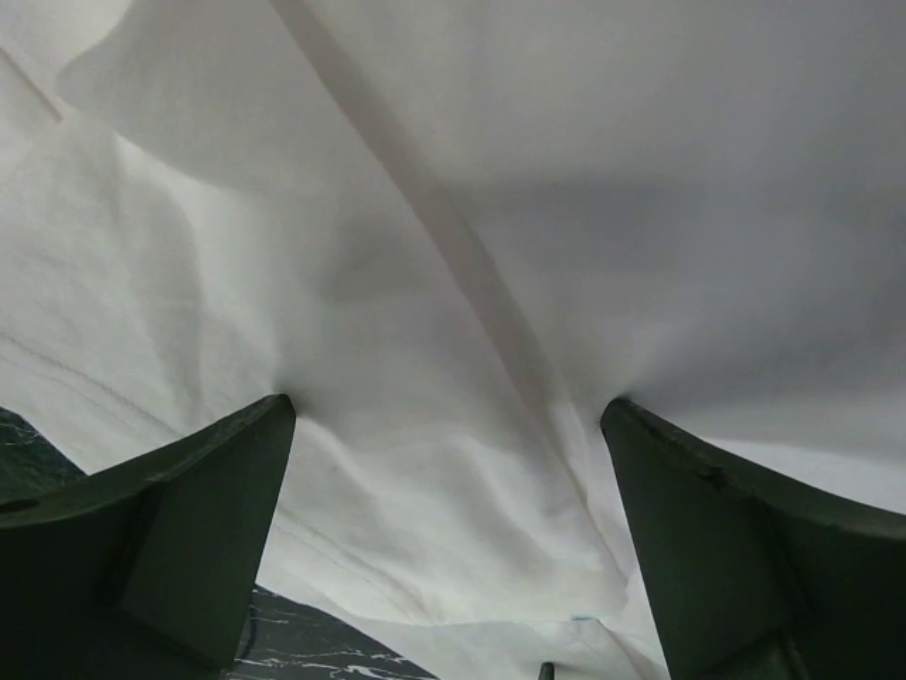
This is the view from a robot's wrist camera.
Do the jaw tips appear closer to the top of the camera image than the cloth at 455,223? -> no
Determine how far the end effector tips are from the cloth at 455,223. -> ~0.05 meters
